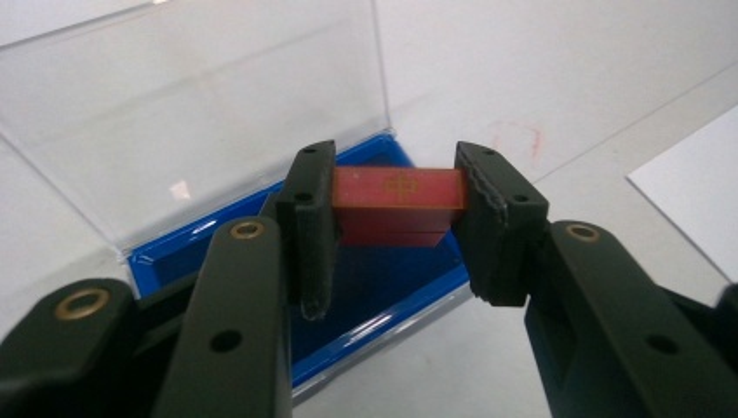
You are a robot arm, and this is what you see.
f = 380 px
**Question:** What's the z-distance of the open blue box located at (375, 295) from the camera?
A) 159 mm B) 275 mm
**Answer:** A

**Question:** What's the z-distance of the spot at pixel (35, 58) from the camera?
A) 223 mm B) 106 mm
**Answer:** A

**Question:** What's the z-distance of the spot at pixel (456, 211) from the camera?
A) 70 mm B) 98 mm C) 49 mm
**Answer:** B

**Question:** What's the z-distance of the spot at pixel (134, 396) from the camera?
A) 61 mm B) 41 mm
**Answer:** A

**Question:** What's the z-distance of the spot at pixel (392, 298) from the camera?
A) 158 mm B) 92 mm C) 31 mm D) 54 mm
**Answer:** A

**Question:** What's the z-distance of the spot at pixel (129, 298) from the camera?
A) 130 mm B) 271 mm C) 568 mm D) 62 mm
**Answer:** D

